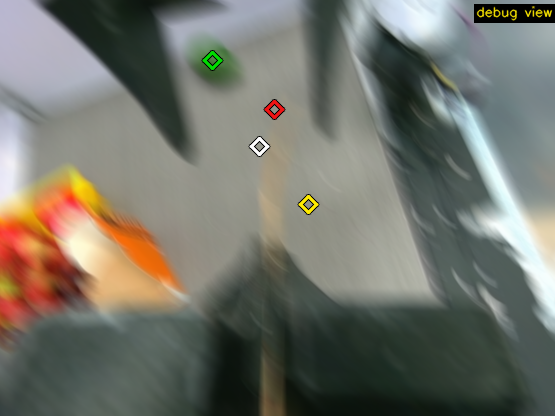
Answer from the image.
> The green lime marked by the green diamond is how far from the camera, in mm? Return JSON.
{"estimate_mm": 591}
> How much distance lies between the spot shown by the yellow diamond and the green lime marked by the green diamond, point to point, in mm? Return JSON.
{"estimate_mm": 308}
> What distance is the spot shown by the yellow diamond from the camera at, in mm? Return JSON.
{"estimate_mm": 518}
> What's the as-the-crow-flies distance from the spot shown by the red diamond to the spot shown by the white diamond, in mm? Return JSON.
{"estimate_mm": 71}
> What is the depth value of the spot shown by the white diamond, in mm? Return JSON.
{"estimate_mm": 572}
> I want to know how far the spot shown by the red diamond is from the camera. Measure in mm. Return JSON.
{"estimate_mm": 586}
